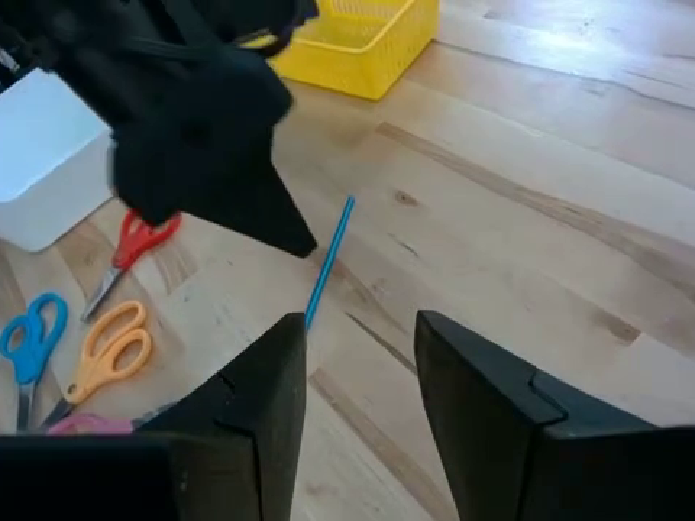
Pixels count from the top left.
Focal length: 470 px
From the lens, pixel (180, 220) is about 0.376 meters away.
The z-distance from the camera to pixel (540, 190) is 0.290 meters.
Pixel (125, 298) lies at a distance from pixel (180, 220) of about 0.075 meters.
The range from the camera to pixel (47, 290) is 0.383 meters.
From where the picture was taken, pixel (2, 145) is about 0.447 meters away.
